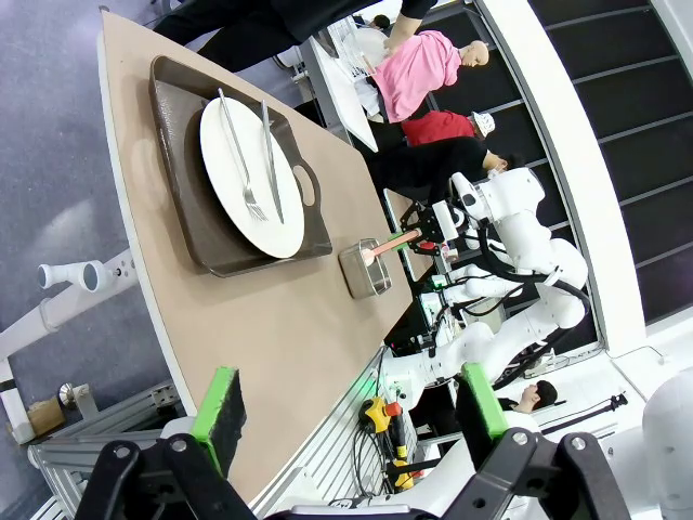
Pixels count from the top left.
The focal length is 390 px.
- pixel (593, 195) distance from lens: 161.0 inches
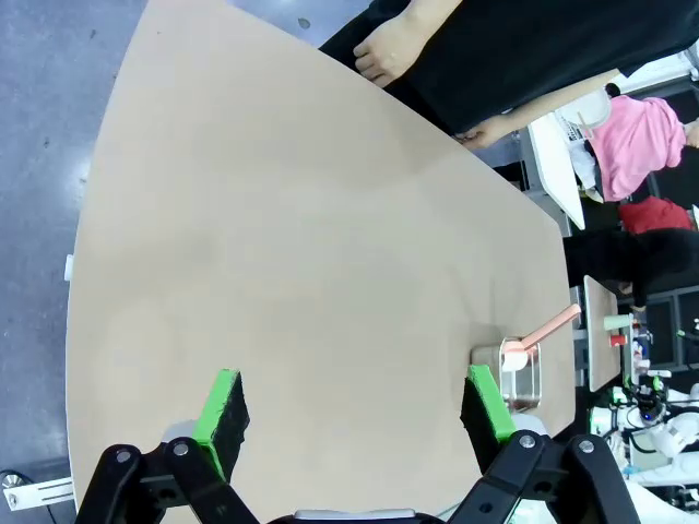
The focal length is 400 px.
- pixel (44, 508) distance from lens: 25.2 inches
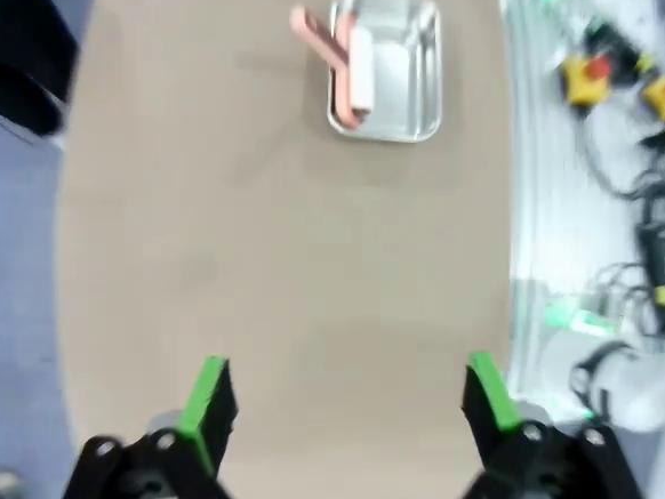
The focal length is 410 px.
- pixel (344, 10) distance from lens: 17.1 inches
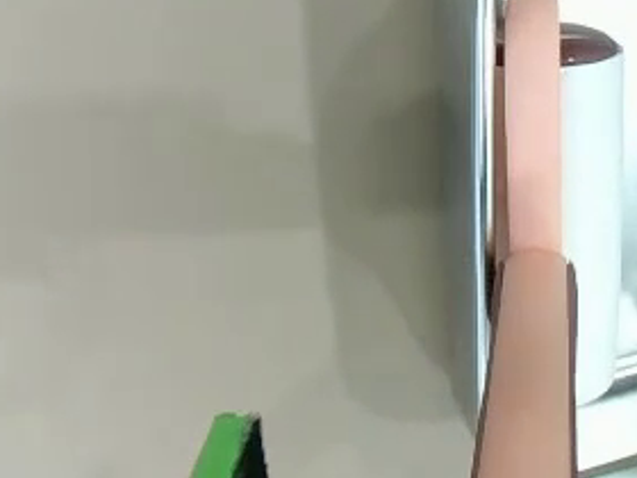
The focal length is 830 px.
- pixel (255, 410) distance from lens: 10.2 inches
